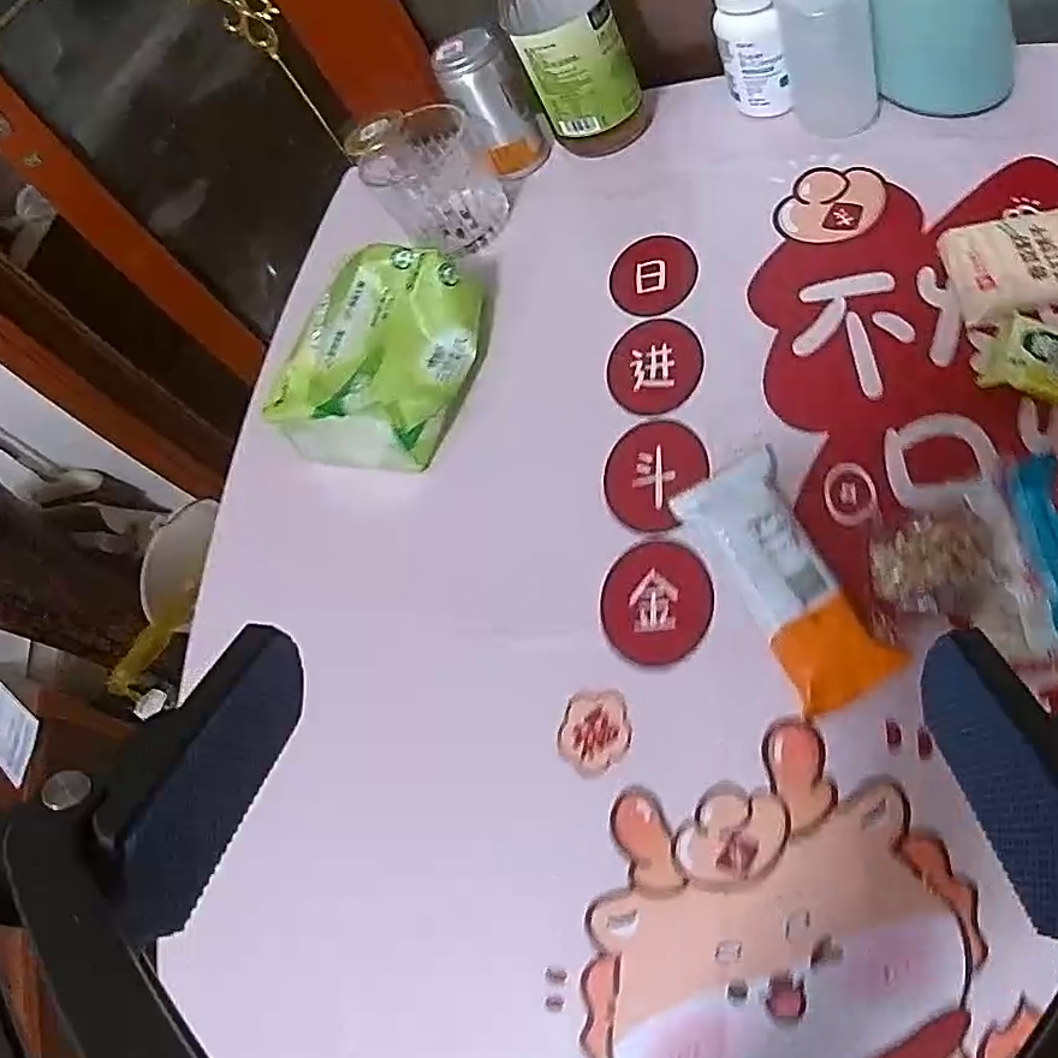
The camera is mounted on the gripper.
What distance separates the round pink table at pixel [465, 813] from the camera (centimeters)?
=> 31.9
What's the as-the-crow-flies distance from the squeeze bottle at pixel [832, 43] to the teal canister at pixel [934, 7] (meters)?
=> 0.072
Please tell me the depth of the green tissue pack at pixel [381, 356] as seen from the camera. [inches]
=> 16.9
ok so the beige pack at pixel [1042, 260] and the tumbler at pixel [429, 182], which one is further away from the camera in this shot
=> tumbler
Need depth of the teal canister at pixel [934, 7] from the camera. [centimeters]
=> 37.3
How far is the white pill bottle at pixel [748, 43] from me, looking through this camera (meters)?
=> 0.434
